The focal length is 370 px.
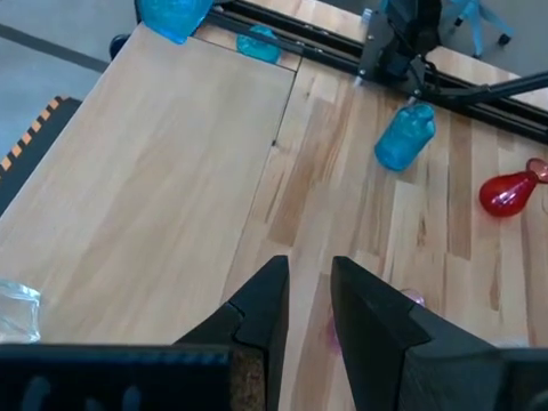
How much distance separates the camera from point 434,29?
564mm

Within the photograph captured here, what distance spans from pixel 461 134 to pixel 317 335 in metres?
0.471

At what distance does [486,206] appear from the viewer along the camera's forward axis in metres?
0.592

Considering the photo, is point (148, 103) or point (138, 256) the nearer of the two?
point (138, 256)

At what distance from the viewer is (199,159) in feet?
1.225

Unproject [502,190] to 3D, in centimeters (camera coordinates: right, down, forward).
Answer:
(35.6, -2.4, 56.5)

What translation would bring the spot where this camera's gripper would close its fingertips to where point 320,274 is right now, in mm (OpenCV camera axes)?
(50, 73, 387)

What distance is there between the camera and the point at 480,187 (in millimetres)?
623

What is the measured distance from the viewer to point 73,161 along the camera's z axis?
0.346 metres

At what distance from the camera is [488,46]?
2330 mm

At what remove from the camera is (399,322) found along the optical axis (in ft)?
0.219

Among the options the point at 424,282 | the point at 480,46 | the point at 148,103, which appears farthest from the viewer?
the point at 480,46

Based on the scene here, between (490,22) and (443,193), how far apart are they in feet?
7.826

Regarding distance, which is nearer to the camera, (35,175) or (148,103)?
(35,175)

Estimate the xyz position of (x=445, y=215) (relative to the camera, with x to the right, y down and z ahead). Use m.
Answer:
(0.274, 0.016, 0.583)

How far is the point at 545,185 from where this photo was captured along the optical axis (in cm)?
65.7

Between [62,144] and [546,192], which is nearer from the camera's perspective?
[62,144]

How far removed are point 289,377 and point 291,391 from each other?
0.015m

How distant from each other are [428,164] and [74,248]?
21.45 inches

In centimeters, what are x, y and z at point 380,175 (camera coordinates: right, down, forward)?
(17.3, -4.9, 59.6)

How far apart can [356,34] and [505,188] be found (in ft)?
1.361

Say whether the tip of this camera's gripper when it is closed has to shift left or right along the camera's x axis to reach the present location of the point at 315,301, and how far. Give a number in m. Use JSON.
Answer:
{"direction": "right", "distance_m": 0.042}

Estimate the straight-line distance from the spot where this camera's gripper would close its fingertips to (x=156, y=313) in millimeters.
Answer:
226

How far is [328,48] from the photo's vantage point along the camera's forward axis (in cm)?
70.2

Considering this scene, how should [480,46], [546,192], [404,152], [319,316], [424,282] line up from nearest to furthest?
[319,316] → [424,282] → [404,152] → [546,192] → [480,46]

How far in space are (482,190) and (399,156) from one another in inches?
6.20

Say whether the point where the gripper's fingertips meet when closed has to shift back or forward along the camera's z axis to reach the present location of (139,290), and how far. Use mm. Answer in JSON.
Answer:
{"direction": "forward", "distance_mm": 194}
